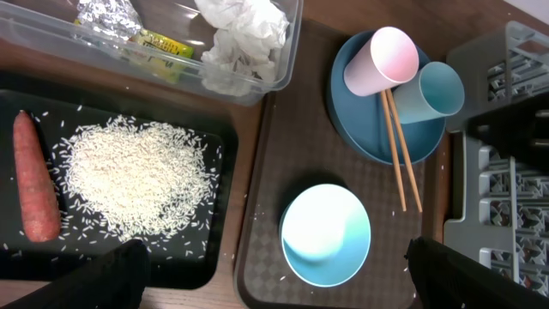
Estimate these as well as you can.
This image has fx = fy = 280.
For my lab report, what is the width of the pale bowl in inches? Digits only.
4.5
Given the blue plate and the black tray, return the one farther from the camera.
blue plate
